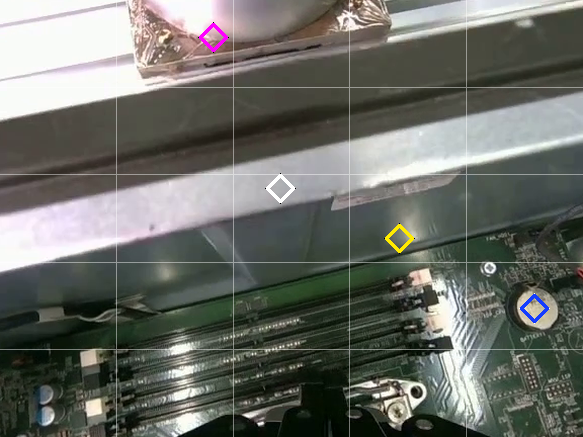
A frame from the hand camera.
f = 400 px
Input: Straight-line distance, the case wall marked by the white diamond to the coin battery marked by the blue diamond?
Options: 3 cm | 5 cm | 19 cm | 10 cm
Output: 19 cm
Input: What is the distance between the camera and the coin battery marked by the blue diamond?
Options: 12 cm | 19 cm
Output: 19 cm
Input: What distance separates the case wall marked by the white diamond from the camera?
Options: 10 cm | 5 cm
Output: 5 cm
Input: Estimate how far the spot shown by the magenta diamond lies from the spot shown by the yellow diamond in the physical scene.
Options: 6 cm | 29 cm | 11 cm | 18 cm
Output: 18 cm
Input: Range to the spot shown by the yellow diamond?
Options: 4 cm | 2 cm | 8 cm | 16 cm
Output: 16 cm
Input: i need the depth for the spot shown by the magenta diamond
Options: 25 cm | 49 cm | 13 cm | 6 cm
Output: 25 cm
